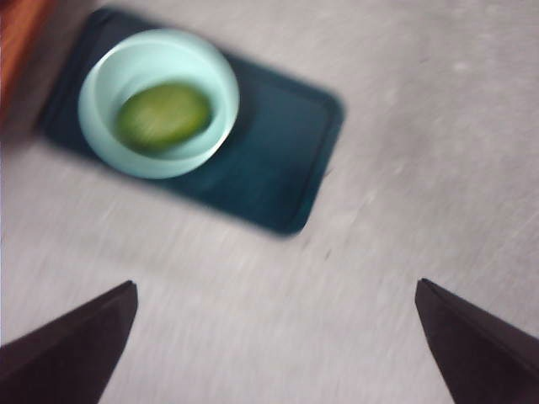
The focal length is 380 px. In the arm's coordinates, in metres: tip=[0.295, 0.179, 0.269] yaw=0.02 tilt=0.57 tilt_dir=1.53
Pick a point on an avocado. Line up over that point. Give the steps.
Avocado: at (162, 115)
Where the gripper would land: (264, 282)
Gap right in the image: about -0.089 m
Gap up in the image: about 0.136 m
Image right, in the arm's axes = (cos(yaw), sin(yaw)) = (cos(0.02), sin(0.02)) = (1.000, 0.020)
Image up, in the arm's axes = (-sin(yaw), cos(yaw)) = (-0.020, 1.000)
Move = gap right * image right + gap up * image up = -0.089 * (1.000, 0.020) + 0.136 * (-0.020, 1.000) = (-0.092, 0.134) m
Goal = tip + move = (0.295, 0.179) + (-0.092, 0.134) = (0.203, 0.313) m
Distance to move = sqrt((-0.092)^2 + 0.134^2) = 0.163 m
Lined up to begin with (within 0.02 m)? 0.163 >= 0.02, so no
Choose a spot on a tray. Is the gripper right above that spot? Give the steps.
Tray: at (277, 161)
Where the gripper would land: (264, 282)
Gap right in the image: about 0.010 m
Gap up in the image: about 0.119 m
Image right, in the arm's axes = (cos(yaw), sin(yaw)) = (cos(0.02), sin(0.02)) = (1.000, 0.020)
Image up, in the arm's axes = (-sin(yaw), cos(yaw)) = (-0.020, 1.000)
Move = gap right * image right + gap up * image up = 0.010 * (1.000, 0.020) + 0.119 * (-0.020, 1.000) = (0.008, 0.119) m
Goal = tip + move = (0.295, 0.179) + (0.008, 0.119) = (0.303, 0.298) m
Distance to move = sqrt(0.008^2 + 0.119^2) = 0.119 m
Lined up (within 0.02 m)? 0.119 >= 0.02, so no
